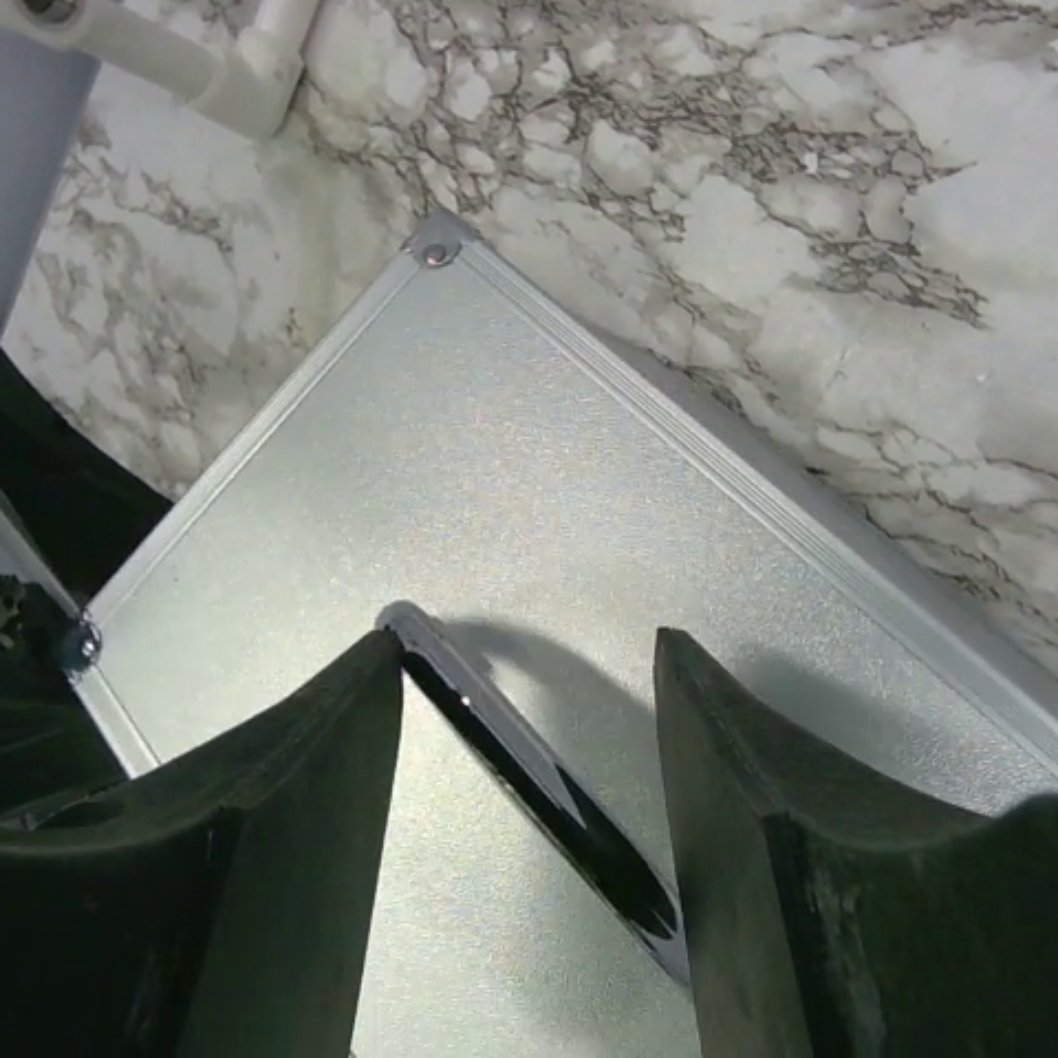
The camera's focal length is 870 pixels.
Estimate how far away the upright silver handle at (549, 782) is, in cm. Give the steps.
Real size ≈ 1.1 cm
Edge pixels: (522, 806), (566, 768)
Apparent size = sqrt((566 - 522)^2 + (806 - 768)^2) = 58 px
Depth = focal length * real size / apparent size = 870 * 1.1 / 58 = 16.5 cm
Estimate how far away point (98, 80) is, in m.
0.552
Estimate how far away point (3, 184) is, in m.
0.595
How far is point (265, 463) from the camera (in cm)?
22.0
